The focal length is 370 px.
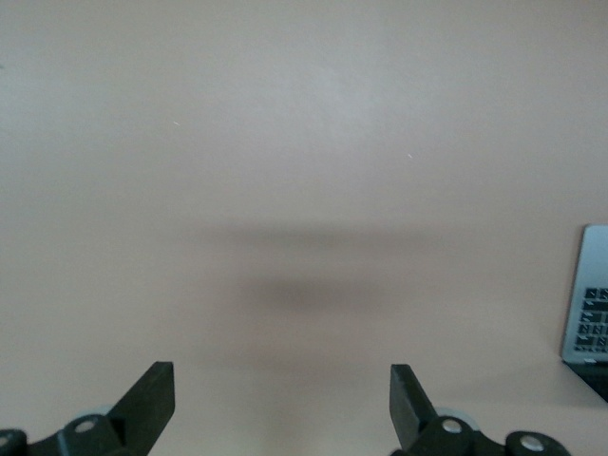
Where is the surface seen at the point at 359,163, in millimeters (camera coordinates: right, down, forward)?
(73, -95, 514)

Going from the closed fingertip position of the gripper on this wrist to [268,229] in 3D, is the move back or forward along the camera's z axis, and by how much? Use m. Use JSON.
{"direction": "forward", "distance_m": 0.376}

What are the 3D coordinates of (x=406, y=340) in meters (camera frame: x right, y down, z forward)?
(0.152, 0.166, 0.563)

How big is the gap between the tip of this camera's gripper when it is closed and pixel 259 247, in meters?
0.388

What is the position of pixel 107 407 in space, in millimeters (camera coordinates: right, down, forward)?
(-333, 293, 610)

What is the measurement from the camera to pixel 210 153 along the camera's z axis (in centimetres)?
52.2

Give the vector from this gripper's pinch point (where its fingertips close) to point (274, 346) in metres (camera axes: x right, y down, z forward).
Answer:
(-0.041, 0.117, 0.413)

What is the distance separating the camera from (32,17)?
0.498m

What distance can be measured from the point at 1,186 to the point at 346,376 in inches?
23.68

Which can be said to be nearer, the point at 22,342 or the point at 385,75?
the point at 385,75

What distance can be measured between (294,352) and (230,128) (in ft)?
1.153

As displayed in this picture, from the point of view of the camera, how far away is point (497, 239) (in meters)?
0.525

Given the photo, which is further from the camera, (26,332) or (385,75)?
(26,332)

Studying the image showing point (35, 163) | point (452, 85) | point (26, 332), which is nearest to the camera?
point (452, 85)

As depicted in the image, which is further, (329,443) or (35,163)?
(329,443)

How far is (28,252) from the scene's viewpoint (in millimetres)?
569

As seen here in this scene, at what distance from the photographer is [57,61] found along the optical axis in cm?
50.7

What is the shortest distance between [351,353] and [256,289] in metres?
0.178

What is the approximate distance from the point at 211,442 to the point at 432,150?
58.8 cm

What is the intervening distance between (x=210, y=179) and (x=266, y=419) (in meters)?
0.400

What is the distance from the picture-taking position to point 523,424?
0.580 m

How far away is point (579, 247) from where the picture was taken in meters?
0.520

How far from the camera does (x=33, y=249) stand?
0.567 m

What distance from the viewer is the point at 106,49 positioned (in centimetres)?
50.1

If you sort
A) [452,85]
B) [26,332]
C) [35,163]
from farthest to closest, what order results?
1. [26,332]
2. [35,163]
3. [452,85]

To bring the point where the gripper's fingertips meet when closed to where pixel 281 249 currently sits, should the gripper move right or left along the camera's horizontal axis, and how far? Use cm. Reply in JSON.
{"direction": "left", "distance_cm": 2.7}

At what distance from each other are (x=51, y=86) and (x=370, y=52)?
447 millimetres
